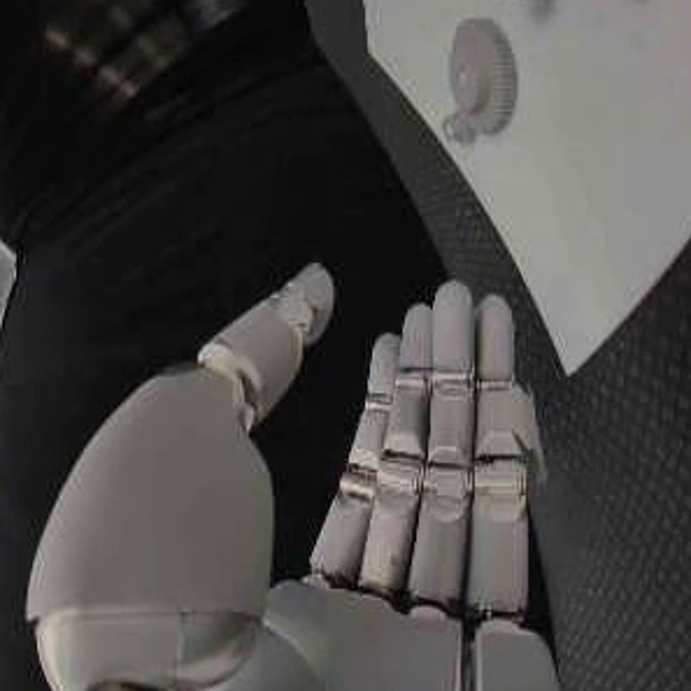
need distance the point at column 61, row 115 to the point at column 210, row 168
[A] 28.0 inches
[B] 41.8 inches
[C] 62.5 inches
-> [A] 28.0 inches
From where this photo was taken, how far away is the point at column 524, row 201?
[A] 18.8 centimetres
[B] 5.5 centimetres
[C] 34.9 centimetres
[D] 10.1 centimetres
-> [A] 18.8 centimetres
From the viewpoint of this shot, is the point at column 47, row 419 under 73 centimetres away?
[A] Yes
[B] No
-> [B] No
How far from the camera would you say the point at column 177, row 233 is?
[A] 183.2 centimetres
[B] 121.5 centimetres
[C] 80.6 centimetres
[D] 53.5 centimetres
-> [B] 121.5 centimetres
